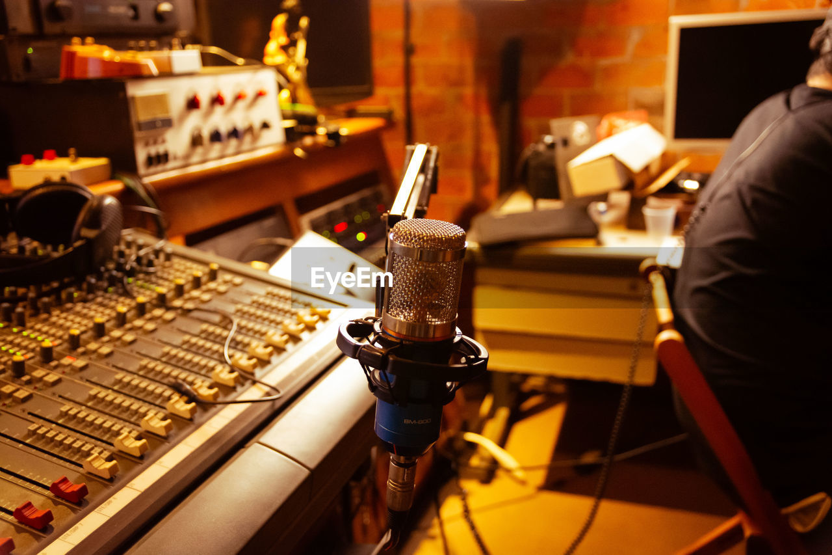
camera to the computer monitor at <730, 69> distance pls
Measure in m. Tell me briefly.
Approximately 2.10 m.
